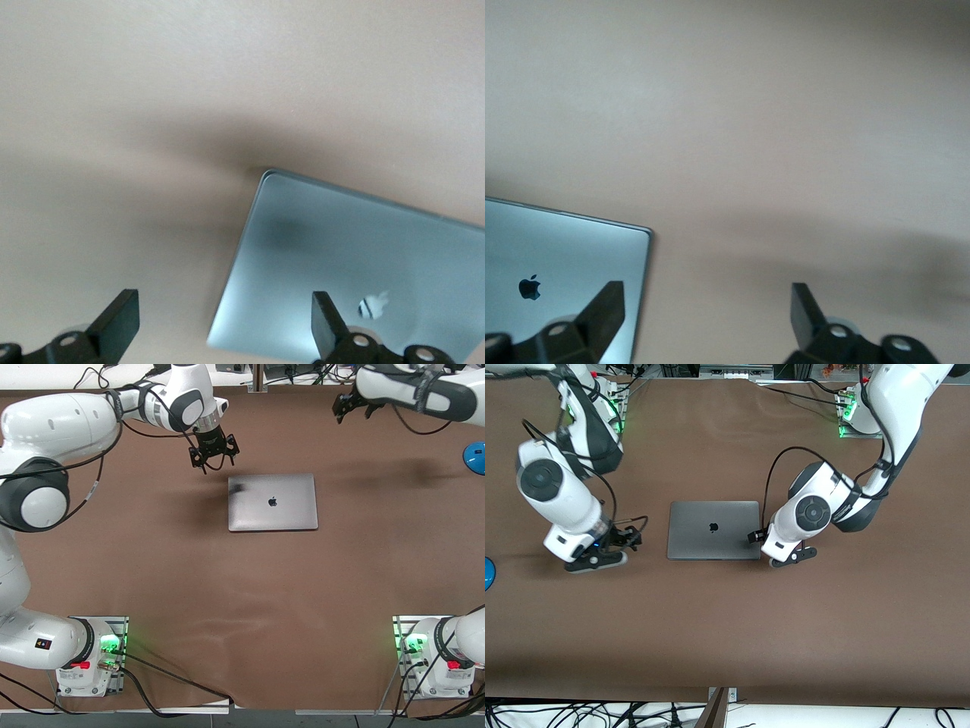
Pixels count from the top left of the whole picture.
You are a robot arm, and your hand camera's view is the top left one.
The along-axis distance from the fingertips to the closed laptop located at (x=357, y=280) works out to 13.1 cm.
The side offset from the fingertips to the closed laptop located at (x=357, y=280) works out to 12.5 cm right.
